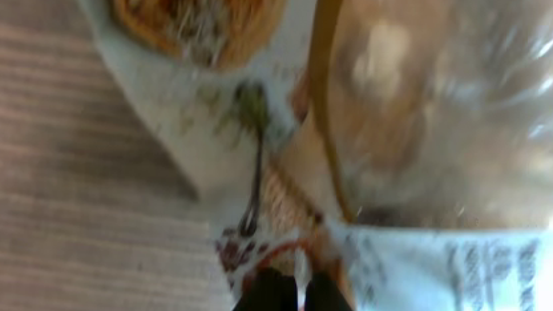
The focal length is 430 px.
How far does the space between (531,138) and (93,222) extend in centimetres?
10.8

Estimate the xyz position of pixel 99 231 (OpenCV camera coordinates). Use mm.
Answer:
(-45, 19, 111)

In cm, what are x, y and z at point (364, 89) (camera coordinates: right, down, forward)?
(2.0, -1.5, 9.6)

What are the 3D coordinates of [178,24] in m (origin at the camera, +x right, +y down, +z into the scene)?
(-0.020, -0.027, 0.090)

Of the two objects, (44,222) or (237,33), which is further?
(44,222)

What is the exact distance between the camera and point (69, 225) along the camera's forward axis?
0.364ft

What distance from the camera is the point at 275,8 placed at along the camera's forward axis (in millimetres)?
89

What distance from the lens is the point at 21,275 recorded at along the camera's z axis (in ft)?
0.39

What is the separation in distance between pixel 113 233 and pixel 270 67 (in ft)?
0.19

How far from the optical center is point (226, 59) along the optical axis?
0.305 feet

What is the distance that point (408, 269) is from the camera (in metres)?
0.10

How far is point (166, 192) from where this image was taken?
4.20 inches

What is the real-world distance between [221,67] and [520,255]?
0.261ft

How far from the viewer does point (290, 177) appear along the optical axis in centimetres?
10.1

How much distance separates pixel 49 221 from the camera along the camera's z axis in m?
0.11

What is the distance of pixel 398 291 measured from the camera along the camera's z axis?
0.10 metres

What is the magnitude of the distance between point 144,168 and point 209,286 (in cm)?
3.7

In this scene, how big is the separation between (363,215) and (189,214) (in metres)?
0.04

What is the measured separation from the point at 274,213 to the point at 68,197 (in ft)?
0.17
